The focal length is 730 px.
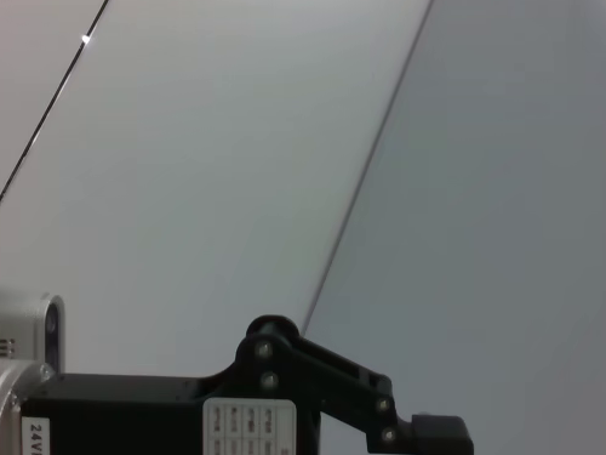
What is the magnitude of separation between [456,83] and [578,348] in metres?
0.371

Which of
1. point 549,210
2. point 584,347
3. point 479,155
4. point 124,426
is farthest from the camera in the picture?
point 479,155

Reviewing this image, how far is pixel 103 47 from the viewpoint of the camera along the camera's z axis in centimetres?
73.4

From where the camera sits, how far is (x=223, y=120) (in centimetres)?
80.1

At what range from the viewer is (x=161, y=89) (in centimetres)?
76.6

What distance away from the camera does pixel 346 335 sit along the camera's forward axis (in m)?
0.793

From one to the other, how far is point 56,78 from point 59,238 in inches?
6.07

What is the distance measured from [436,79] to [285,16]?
0.195m

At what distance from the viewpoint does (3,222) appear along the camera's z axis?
0.690 meters

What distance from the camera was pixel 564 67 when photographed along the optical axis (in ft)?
2.391

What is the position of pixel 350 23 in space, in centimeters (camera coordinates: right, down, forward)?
(5.8, -24.7, 88.5)

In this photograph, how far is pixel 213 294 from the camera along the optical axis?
79.5 centimetres

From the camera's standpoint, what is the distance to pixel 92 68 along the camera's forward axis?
72.7 cm

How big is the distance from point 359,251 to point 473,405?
0.831 ft

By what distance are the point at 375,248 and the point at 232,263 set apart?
0.160 m

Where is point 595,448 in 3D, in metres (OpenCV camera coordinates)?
(0.212, 0.160, 0.542)

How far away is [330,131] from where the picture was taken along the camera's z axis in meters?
0.870

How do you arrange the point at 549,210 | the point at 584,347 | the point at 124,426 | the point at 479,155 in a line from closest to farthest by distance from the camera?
the point at 124,426 < the point at 584,347 < the point at 549,210 < the point at 479,155

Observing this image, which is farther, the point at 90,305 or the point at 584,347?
the point at 90,305

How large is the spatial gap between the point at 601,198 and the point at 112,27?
49.3 cm

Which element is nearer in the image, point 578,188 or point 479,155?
point 578,188

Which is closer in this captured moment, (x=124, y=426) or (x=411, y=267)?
(x=124, y=426)

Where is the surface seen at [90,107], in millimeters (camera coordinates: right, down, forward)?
(-211, -119, 727)
